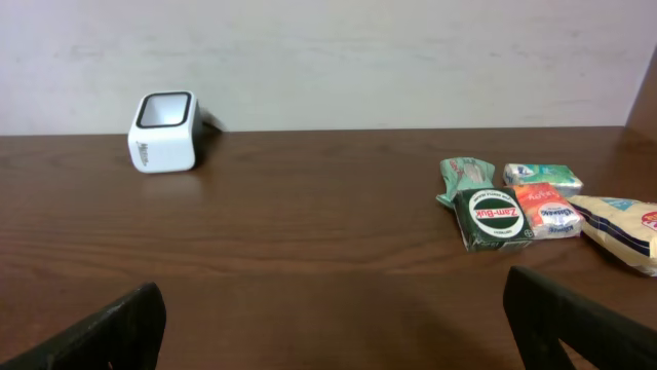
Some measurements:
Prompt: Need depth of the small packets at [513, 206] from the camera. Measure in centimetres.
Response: 34.8 cm

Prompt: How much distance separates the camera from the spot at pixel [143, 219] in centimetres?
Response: 39.5 cm

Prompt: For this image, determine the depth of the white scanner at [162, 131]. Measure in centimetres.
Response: 46.0 cm

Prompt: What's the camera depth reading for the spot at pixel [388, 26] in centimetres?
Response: 52.0 cm

